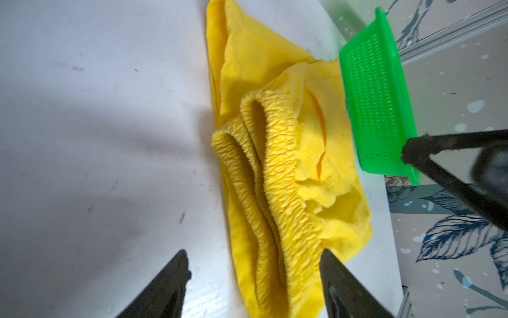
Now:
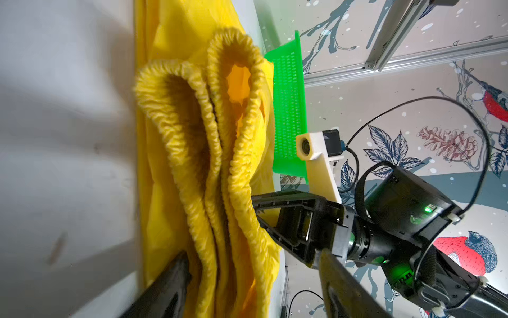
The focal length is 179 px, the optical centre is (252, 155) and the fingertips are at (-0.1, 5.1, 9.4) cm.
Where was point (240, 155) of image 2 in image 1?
[268, 167]
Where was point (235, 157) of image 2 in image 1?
[265, 169]
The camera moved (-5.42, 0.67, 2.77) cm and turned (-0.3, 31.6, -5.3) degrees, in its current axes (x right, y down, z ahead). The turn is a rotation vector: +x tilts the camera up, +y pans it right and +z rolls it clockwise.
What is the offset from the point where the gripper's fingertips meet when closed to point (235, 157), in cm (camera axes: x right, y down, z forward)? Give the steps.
Match in image 1: (265, 169)
Lens distortion: small
Without the rotation = (265, 169) rotated by (0.3, -31.6, 5.3) degrees = (158, 166)
Shift in x = 158 - 235 = -77 px
Pixels from centre = 158 - 252 = -94 px
Depth = (focal length · move right - pixels from centre · move ahead) / shift = (179 · (-5.42) - (-94) · 2.77) / (-77) = (-970.18 - (-260.38)) / (-77) = -709.8 / (-77) = 9.2 cm
Right of the camera = (x - centre x) · depth / focal length = (235 - 252) · 9.2 / 179 = -0.9 cm
Down from the camera = (y - centre y) · depth / focal length = (157 - 155) · 9.2 / 179 = 0.1 cm
Offset = (right, down, depth) - fingertips = (-0.9, 0.1, 9.2) - (-0.1, 5.1, 9.4) = (-0.8, -5.0, -0.2) cm
If I closed now, would that point be between the fingertips? no
